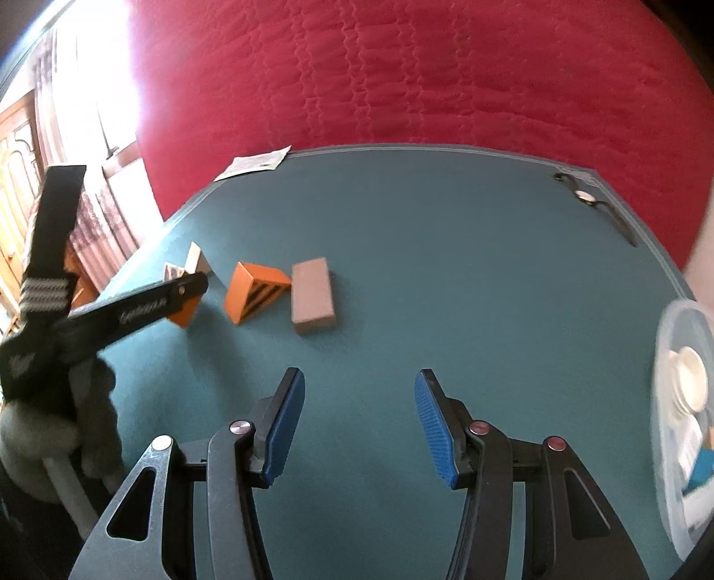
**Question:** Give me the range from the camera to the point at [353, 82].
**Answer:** 40 cm.

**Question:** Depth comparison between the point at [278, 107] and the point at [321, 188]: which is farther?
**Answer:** The point at [278, 107].

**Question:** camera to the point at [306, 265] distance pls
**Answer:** 20 cm.

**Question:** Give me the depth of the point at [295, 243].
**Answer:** 26 cm.

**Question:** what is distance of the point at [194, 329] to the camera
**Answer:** 20 cm.

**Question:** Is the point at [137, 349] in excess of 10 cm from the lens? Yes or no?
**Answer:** Yes.

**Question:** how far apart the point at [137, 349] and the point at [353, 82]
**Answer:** 54 cm.

